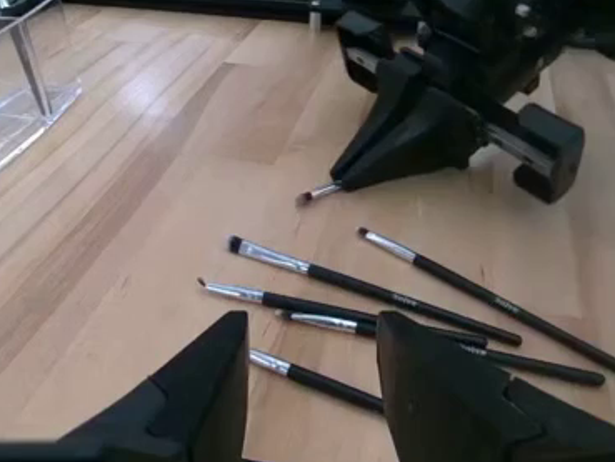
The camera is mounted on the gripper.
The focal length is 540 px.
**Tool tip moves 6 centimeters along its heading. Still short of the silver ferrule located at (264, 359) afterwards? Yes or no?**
Yes.

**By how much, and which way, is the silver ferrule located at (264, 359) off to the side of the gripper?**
Maybe 11 millimeters left.

